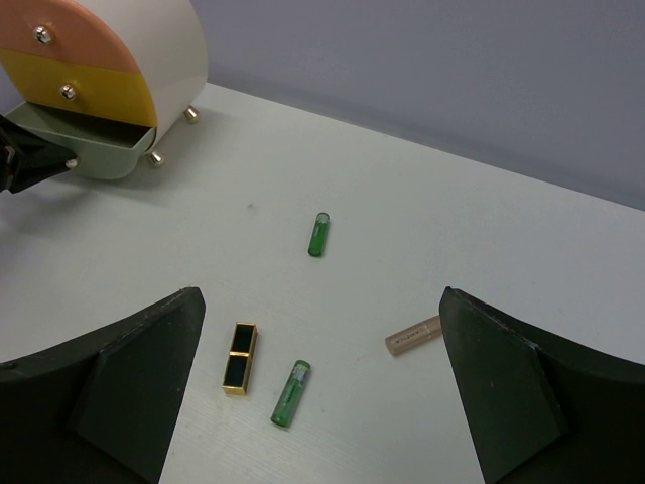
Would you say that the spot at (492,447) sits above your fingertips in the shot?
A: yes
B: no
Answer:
B
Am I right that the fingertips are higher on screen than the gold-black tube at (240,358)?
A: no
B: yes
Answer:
B
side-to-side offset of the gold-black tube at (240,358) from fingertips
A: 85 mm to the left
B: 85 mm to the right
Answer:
A
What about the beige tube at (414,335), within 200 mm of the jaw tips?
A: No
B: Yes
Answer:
A
